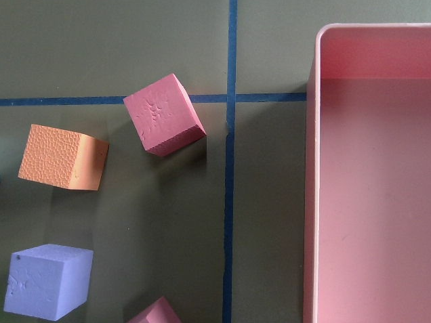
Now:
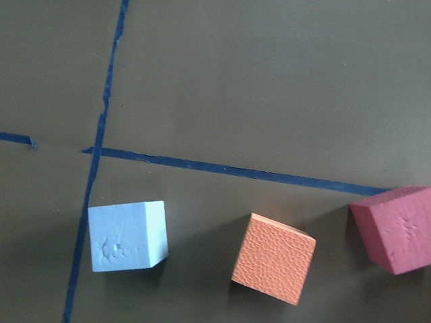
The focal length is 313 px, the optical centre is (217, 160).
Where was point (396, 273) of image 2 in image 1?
[146, 149]
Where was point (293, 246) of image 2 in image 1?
[64, 140]
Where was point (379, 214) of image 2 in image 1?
[130, 103]
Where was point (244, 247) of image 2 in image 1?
[27, 148]
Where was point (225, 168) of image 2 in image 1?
[41, 100]
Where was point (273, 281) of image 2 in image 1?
[50, 172]
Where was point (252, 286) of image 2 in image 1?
[33, 179]
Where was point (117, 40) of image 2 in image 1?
out of view
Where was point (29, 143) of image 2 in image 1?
out of view
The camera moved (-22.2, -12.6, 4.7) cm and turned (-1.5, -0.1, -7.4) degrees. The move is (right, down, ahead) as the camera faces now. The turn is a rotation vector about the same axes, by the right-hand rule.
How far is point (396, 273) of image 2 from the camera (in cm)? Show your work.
In image 1: (146, 149)
Lens distortion: small
Without the rotation = (146, 149) rotated by (1.5, 0.1, 7.4) degrees = (149, 132)
Shift in x = 149 - 396 = -247 px
Pixels from centre = 149 - 217 = -68 px
Depth = (focal length · move right - pixels from centre · move ahead) / shift = (313 · (-22.2) - (-68) · 4.7) / (-247) = (-6948.6 - (-319.6)) / (-247) = -6629 / (-247) = 26.8 cm
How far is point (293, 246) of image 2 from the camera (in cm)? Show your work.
In image 1: (64, 140)
Lens distortion: small
Without the rotation = (64, 140) rotated by (1.5, 0.1, 7.4) degrees = (69, 112)
Shift in x = 69 - 293 = -224 px
Pixels from centre = 69 - 217 = -148 px
Depth = (focal length · move right - pixels from centre · move ahead) / shift = (313 · (-22.2) - (-148) · 4.7) / (-224) = (-6948.6 - (-695.6)) / (-224) = -6253 / (-224) = 27.9 cm
